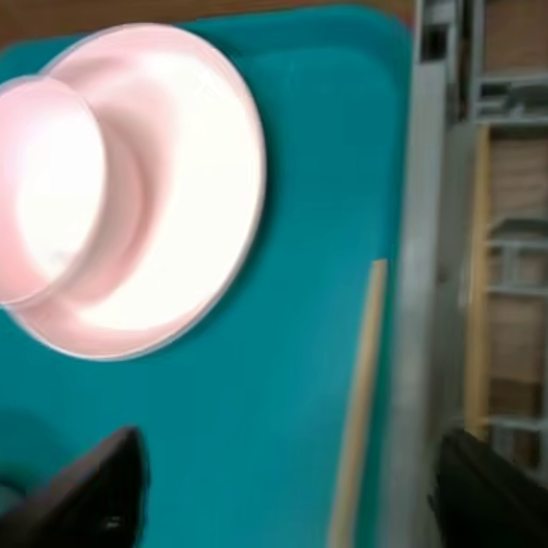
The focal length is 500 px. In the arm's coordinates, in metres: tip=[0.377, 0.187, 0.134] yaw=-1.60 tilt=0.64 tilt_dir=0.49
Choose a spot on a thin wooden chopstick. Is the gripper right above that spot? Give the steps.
Thin wooden chopstick: at (370, 337)
Spot straight below the gripper: (394, 383)
Gap right in the image ≈ -0.011 m
Gap up in the image ≈ 0.020 m
Image right, in the arm's axes = (cos(yaw), sin(yaw)) = (cos(-1.60), sin(-1.60)) = (-0.029, -1.000)
Image up, in the arm's axes = (-sin(yaw), cos(yaw)) = (1.000, -0.029)
Move = gap right × image right + gap up × image up = -0.011 × (-0.029, -1.000) + 0.020 × (1.000, -0.029) = (0.020, 0.010) m
New position = tip + move = (0.377, 0.187) + (0.020, 0.010) = (0.397, 0.197) m
Distance to move = √(0.020² + 0.010²) = 0.022 m
Lined up (within 0.02 m)? 0.022 ≥ 0.02, so no
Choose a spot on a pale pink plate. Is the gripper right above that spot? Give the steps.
Pale pink plate: at (163, 90)
Spot straight below the gripper: (394, 383)
Gap right in the image ≈ -0.125 m
Gap up in the image ≈ 0.156 m
Image right, in the arm's axes = (cos(yaw), sin(yaw)) = (cos(-1.60), sin(-1.60)) = (-0.029, -1.000)
Image up, in the arm's axes = (-sin(yaw), cos(yaw)) = (1.000, -0.029)
Move = gap right × image right + gap up × image up = -0.125 × (-0.029, -1.000) + 0.156 × (1.000, -0.029) = (0.160, 0.120) m
New position = tip + move = (0.377, 0.187) + (0.160, 0.120) = (0.537, 0.307) m
Distance to move = √(0.160² + 0.120²) = 0.200 m
Lined up (within 0.02 m)? 0.200 ≥ 0.02, so no
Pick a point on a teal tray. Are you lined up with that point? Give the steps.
Teal tray: at (235, 398)
Spot straight below the gripper: (394, 383)
Gap right in the image ≈ -0.080 m
Gap up in the image ≈ -0.011 m
Image right, in the arm's axes = (cos(yaw), sin(yaw)) = (cos(-1.60), sin(-1.60)) = (-0.029, -1.000)
Image up, in the arm's axes = (-sin(yaw), cos(yaw)) = (1.000, -0.029)
Move = gap right × image right + gap up × image up = -0.080 × (-0.029, -1.000) + (-0.011) × (1.000, -0.029) = (-0.009, 0.080) m
New position = tip + move = (0.377, 0.187) + (-0.009, 0.080) = (0.368, 0.267) m
Distance to move = √((-0.009)² + 0.080²) = 0.081 m
Lined up (within 0.02 m)? 0.081 ≥ 0.02, so no
